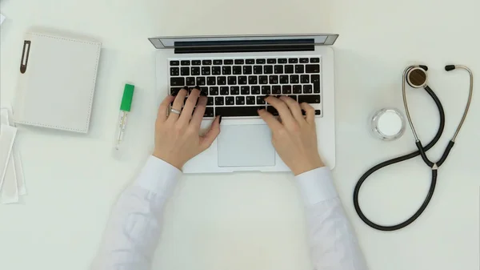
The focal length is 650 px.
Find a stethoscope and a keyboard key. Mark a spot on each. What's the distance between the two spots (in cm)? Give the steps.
Stethoscope: pixel (418, 82), depth ≈ 117.6 cm
Keyboard key: pixel (238, 110), depth ≈ 118.7 cm
Gap in the image plane ≈ 32.8 cm
Depth gap = 118.7 - 117.6 = 1.1 cm
Straight-line distance = sqrt(gap in the image plane^2 + depth gap^2) = sqrt(32.8^2 + 1.1^2) = 32.8 cm
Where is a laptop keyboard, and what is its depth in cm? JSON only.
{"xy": [247, 82], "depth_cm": 118.5}
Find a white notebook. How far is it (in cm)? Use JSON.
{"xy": [56, 82], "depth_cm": 118.6}
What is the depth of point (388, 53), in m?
1.205
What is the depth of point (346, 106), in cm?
120.6
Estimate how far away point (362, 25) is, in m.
1.204
